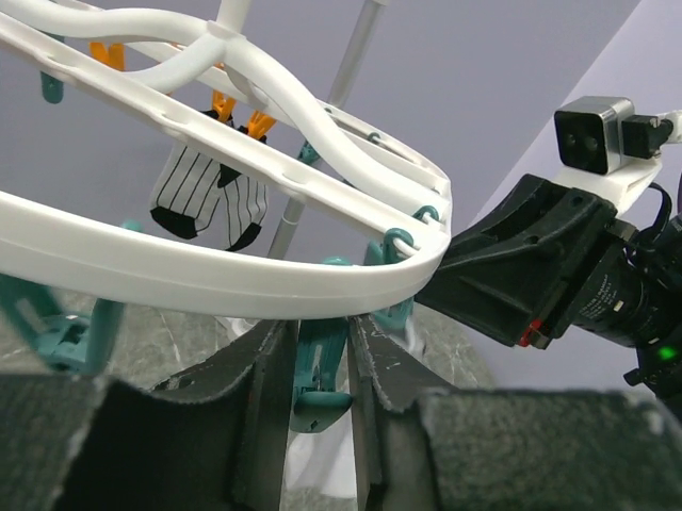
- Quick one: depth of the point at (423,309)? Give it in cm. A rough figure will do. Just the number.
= 98
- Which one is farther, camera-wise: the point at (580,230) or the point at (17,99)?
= point at (17,99)
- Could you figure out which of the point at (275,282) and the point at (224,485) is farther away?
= point at (275,282)
